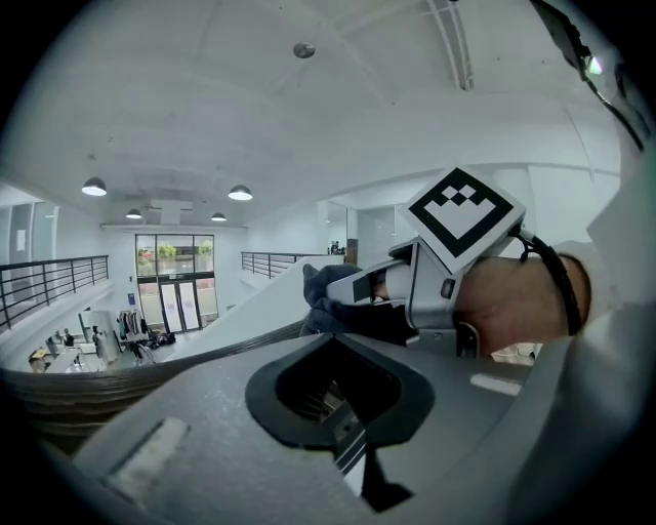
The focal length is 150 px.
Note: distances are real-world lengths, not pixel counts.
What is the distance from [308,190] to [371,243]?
7.790 feet

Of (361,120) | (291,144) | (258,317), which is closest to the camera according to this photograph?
(258,317)

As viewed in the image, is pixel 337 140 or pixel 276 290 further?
pixel 337 140

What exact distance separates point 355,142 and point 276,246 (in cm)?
362.8

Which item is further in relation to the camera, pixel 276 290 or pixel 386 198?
pixel 386 198

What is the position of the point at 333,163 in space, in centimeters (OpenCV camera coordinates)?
(2.3, -179.4, 262.3)

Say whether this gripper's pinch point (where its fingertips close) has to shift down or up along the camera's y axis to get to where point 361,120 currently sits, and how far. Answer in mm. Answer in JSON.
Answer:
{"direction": "up", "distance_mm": 2486}

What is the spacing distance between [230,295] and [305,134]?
713.6 centimetres

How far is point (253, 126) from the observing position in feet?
7.568

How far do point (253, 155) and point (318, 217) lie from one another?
2.270 m

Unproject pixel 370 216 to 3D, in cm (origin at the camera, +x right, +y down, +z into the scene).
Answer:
(113.2, -127.2, 444.7)

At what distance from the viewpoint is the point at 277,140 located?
2822 millimetres

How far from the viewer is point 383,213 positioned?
416.0 centimetres

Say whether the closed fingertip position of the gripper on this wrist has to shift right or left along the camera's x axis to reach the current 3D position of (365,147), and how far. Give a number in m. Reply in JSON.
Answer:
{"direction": "right", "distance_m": 0.530}

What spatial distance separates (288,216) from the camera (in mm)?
4152

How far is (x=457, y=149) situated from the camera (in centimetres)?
134.2

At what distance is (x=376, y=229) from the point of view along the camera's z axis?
433.9 cm

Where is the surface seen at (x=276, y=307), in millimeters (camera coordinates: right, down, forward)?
(-649, 551, 1696)

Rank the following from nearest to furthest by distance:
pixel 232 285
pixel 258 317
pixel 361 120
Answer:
pixel 258 317
pixel 361 120
pixel 232 285

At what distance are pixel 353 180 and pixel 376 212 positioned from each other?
212.8 centimetres

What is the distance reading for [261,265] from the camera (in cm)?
529.9

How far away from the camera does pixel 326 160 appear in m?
2.733

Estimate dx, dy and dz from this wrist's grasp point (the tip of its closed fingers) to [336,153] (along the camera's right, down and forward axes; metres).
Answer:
(0.072, -2.039, 2.453)

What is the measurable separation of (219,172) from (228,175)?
25.2 cm

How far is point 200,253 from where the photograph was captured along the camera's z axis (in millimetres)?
5561

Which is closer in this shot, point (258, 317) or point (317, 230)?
point (258, 317)

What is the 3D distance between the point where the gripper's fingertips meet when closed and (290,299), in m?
1.858
